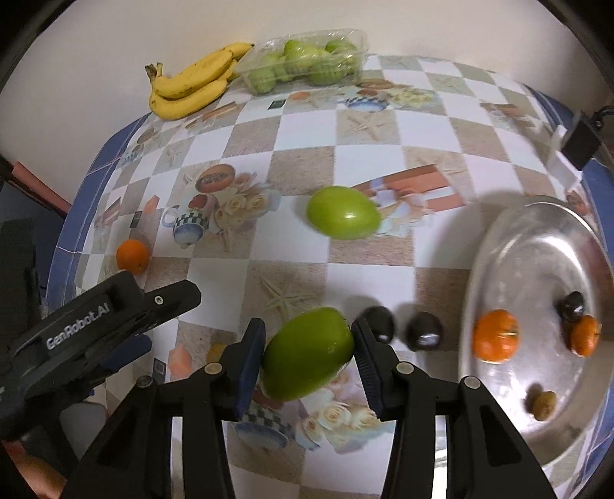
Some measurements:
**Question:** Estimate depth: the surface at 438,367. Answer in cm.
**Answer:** 13.4cm

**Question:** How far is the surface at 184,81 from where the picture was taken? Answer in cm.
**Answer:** 26.5cm

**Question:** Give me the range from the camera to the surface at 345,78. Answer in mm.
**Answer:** 242mm

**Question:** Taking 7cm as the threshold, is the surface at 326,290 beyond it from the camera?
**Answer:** yes

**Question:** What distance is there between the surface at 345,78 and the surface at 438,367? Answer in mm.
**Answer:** 343mm

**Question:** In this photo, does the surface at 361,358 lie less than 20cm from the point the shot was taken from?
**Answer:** yes

